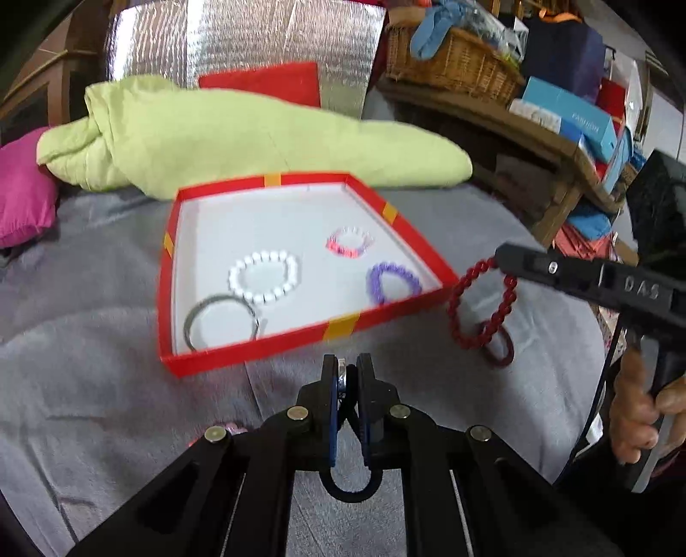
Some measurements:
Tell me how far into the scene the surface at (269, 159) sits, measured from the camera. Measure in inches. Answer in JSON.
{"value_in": 14.0}
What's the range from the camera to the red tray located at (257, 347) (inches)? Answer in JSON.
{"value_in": 6.9}
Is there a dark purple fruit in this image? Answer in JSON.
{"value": false}
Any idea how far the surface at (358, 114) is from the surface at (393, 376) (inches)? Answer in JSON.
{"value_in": 40.1}
